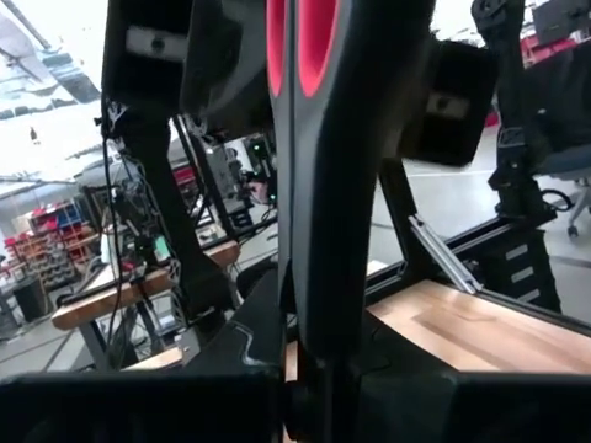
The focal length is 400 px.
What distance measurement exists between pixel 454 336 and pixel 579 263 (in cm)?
209.8

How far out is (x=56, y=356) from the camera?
12.199 ft

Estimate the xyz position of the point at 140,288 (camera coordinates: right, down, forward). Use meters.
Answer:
(-0.602, 0.261, 1.507)

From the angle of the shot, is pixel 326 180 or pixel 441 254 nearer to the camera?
pixel 326 180

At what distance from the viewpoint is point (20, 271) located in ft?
15.825

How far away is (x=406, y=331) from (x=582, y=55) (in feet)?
8.772

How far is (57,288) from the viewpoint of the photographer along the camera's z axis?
16.280 feet

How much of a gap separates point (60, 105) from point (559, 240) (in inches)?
198.52

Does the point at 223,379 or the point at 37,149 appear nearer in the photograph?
the point at 223,379

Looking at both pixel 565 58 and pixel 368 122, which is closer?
pixel 368 122

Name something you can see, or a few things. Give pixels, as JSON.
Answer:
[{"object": "red handle", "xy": [301, 49]}]

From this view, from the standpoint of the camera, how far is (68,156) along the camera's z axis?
187.17 inches

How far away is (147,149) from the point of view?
0.555 meters

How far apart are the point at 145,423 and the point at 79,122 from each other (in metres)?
5.542

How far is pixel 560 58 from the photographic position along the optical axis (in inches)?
98.16

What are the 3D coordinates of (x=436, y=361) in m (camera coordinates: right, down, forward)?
(0.022, 0.022, 0.063)

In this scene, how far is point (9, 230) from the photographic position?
4690 millimetres

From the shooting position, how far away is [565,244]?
2435 mm
